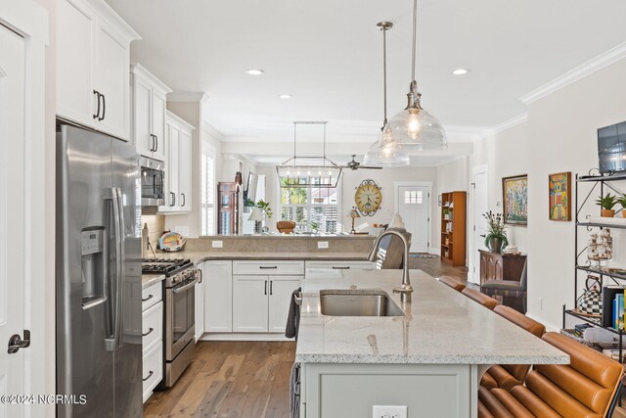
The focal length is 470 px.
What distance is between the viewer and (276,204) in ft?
41.0

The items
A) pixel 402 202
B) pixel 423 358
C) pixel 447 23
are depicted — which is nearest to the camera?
pixel 423 358

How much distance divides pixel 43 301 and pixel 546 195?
4715 millimetres

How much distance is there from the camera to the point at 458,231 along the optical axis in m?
9.93

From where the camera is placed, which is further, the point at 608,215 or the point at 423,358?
the point at 608,215

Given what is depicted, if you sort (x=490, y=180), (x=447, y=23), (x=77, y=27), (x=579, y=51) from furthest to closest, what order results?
(x=490, y=180)
(x=579, y=51)
(x=447, y=23)
(x=77, y=27)

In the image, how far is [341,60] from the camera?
4.05 m

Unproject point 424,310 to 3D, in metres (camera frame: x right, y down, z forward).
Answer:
(0.51, 0.46, 2.12)

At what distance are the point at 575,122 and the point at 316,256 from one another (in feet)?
9.07

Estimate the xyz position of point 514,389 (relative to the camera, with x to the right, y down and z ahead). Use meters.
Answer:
(0.74, 0.66, 1.73)

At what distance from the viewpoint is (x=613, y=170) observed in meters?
3.59

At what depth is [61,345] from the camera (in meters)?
1.94

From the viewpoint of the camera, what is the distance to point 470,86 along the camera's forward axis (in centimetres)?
490

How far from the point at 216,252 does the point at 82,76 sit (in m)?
2.98

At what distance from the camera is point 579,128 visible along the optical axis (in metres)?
4.31

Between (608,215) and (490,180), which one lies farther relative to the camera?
(490,180)

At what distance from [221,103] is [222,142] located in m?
2.86

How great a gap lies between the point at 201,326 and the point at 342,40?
9.55 feet

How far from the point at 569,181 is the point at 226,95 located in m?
3.68

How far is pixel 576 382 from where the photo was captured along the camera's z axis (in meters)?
1.43

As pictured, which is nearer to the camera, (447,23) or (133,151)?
(133,151)

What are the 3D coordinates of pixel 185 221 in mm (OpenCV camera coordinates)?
(-1426, 142, 5234)

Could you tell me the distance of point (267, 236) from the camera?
531 cm
